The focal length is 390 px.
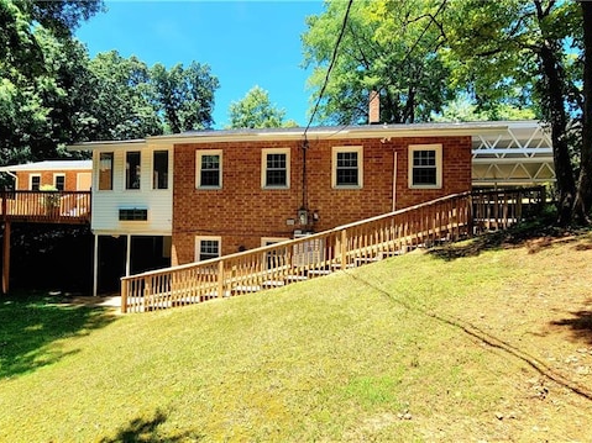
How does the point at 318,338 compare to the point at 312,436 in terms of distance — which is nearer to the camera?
the point at 312,436

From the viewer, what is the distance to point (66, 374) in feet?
22.9

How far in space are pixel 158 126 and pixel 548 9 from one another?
3347cm

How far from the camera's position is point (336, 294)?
8523mm

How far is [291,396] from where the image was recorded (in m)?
4.79

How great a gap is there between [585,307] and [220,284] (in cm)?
778

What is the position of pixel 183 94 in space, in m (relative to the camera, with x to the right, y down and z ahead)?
(-12.86, -14.50, 43.24)

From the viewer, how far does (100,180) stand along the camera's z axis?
14.3m

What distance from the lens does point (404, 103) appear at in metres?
30.2

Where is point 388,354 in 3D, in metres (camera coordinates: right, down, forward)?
(1.26, 1.83, 5.39)

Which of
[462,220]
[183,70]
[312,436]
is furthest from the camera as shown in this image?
[183,70]

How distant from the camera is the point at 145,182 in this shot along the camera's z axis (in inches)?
546

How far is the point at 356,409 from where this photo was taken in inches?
169

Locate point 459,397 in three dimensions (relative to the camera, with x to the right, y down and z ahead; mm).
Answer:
(1703, 1858, 4182)

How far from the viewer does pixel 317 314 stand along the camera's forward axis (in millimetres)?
7579

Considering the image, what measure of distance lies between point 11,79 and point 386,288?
2011 centimetres

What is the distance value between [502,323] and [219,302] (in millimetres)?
6644

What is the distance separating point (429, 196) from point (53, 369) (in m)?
10.7

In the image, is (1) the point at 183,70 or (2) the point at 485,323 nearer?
(2) the point at 485,323

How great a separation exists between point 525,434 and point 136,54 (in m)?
48.1

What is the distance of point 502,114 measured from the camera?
1075 inches

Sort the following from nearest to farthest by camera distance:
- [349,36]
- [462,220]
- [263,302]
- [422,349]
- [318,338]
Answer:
[422,349] → [318,338] → [263,302] → [462,220] → [349,36]

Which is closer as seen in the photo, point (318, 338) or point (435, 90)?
point (318, 338)
